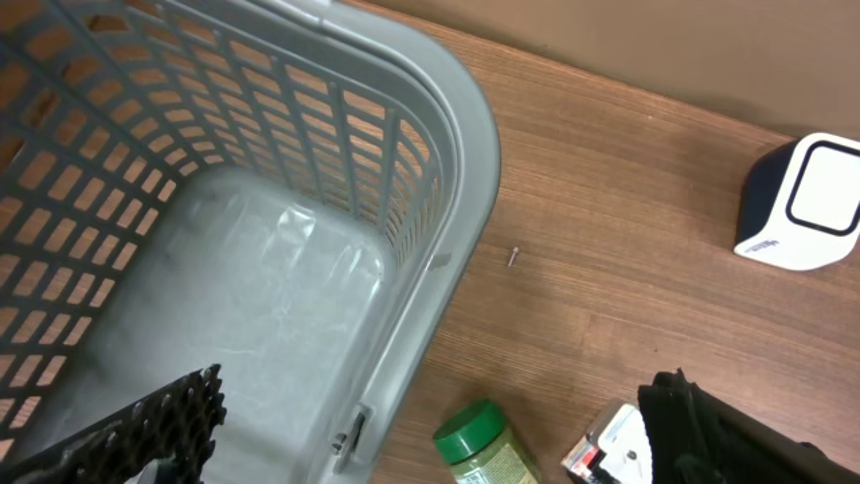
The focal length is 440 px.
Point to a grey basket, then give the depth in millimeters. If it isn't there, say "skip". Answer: x=457, y=148, 189 mm
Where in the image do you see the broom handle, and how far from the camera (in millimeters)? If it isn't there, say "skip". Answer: skip
